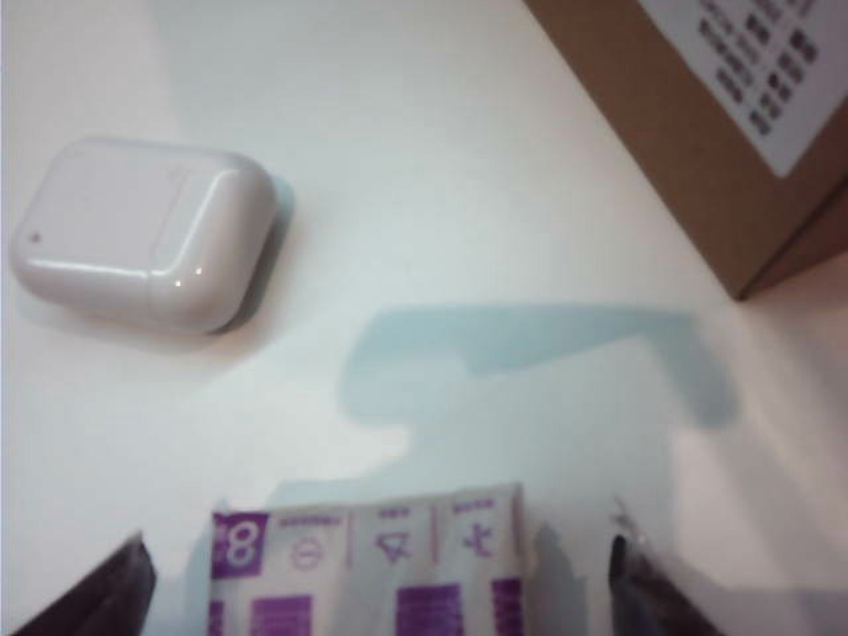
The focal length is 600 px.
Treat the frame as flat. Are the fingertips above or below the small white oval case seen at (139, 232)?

In the frame, the fingertips are below the small white oval case seen at (139, 232).

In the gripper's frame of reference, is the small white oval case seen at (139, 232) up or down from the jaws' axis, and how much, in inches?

Move 1.3 inches up.

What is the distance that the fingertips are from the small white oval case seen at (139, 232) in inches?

3.3 inches, roughly.

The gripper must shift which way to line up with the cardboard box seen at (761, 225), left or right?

Looks like right.

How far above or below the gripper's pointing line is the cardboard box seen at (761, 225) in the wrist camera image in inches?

Should be 1.6 inches up.

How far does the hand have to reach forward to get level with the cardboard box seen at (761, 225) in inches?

1.6 inches in the pointing direction.

